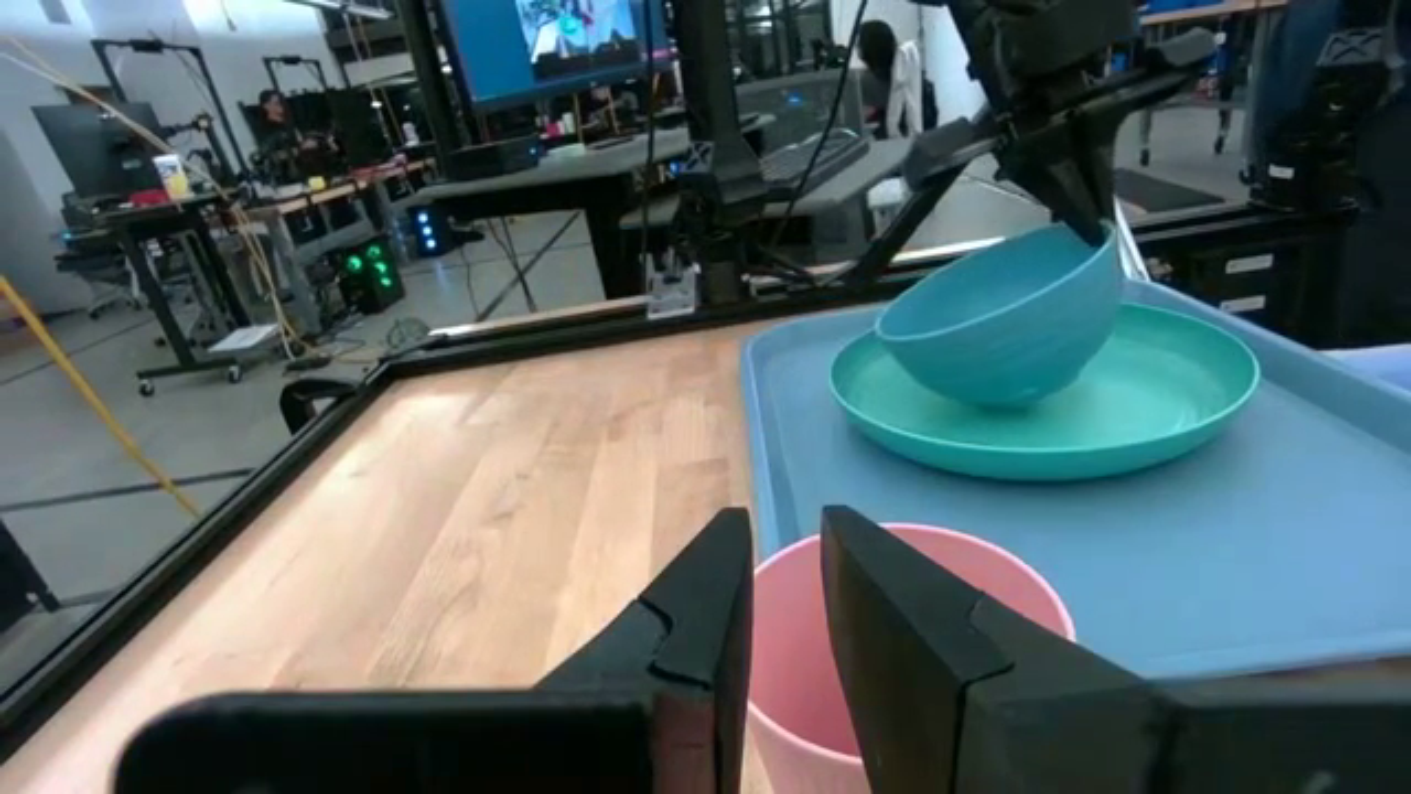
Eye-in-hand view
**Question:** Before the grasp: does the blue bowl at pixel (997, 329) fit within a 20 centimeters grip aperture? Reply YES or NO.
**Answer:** YES

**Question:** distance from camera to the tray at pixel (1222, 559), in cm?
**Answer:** 31.8 centimeters

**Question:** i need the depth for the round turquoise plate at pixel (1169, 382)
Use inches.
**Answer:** 18.1 inches

